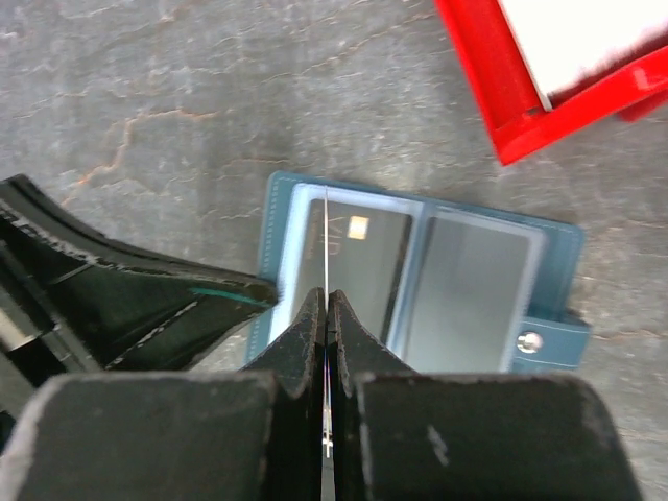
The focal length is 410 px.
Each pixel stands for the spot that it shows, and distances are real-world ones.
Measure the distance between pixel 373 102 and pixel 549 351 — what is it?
0.503 feet

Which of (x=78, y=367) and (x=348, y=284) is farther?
(x=348, y=284)

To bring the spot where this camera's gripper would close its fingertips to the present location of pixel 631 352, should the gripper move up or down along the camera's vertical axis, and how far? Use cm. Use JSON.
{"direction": "down", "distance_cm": 2.9}

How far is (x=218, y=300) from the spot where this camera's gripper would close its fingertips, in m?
0.064

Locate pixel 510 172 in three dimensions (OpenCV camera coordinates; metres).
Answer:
(0.088, -0.039, 0.200)

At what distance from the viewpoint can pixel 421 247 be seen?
8.05 inches

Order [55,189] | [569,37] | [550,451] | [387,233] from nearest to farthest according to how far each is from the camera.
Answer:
[550,451] < [569,37] < [387,233] < [55,189]

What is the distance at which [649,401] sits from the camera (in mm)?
187

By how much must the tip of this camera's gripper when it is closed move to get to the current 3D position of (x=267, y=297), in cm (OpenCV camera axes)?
(-2.9, 0.5, 5.1)

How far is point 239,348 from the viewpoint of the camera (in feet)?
0.904

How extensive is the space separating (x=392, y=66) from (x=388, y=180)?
0.060 metres

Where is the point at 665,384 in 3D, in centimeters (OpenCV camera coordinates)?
(15.1, 6.0, 18.4)

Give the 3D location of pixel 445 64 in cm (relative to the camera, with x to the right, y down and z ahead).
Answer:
(5.7, -9.6, 20.7)

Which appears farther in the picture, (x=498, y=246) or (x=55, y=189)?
(x=55, y=189)

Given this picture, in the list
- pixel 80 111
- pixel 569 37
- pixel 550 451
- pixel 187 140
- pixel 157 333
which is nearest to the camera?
pixel 550 451

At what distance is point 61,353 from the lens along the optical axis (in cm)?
15.0

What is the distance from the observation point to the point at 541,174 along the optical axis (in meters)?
0.195

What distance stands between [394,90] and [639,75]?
0.122 m

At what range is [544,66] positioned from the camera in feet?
0.465

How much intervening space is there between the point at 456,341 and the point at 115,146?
0.272m

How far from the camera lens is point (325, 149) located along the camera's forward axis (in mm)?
236

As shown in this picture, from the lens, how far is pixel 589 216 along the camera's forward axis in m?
0.189

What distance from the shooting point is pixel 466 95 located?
20.4 cm

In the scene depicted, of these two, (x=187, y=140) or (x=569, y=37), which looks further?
(x=187, y=140)

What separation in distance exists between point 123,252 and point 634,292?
0.749ft

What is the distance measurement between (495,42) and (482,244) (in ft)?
0.283

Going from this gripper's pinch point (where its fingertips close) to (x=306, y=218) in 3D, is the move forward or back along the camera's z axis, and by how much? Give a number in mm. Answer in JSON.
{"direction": "forward", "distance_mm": 47}
